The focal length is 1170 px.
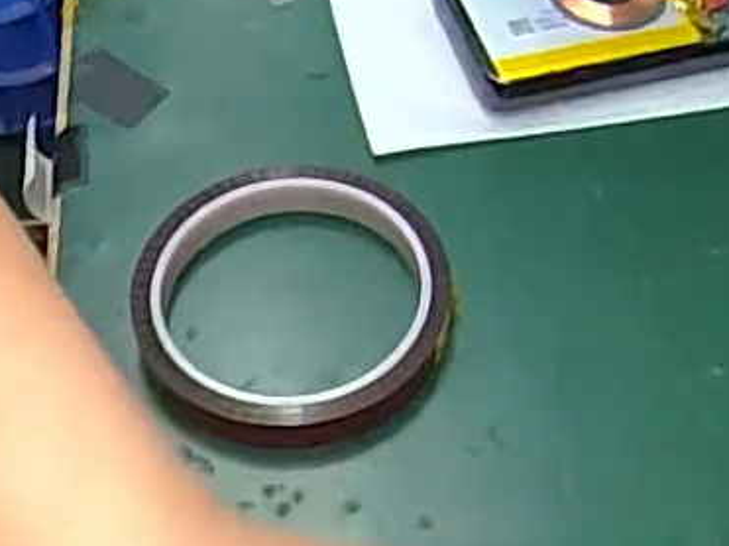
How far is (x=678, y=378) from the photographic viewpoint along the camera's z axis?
13.37 inches

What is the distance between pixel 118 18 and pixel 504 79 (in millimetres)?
148

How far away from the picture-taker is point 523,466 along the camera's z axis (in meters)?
0.325

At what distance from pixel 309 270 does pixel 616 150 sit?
0.371 ft

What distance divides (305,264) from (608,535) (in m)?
0.124

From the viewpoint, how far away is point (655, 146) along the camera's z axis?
0.395m

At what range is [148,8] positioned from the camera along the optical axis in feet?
1.443

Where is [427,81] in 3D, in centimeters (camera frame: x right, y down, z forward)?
(2.2, -6.8, 41.2)

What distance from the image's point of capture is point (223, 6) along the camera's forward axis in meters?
0.439

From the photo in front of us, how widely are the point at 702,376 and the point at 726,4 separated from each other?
0.512ft

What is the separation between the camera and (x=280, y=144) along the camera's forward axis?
396mm

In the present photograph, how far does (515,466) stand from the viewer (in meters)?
0.325

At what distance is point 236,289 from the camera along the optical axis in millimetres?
361

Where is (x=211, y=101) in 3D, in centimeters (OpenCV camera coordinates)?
(-5.4, -6.0, 41.2)

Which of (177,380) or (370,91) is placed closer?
(177,380)

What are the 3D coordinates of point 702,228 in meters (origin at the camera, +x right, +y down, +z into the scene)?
(0.108, -0.014, 0.371)

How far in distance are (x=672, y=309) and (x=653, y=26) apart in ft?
0.373

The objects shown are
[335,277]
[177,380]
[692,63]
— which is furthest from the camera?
[692,63]

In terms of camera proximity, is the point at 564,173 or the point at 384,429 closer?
the point at 384,429

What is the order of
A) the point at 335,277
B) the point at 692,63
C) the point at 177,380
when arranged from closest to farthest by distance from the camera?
the point at 177,380 < the point at 335,277 < the point at 692,63

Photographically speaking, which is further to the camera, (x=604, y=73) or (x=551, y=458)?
(x=604, y=73)

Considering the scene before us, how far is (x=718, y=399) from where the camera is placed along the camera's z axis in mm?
336

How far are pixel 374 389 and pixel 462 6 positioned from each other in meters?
0.163
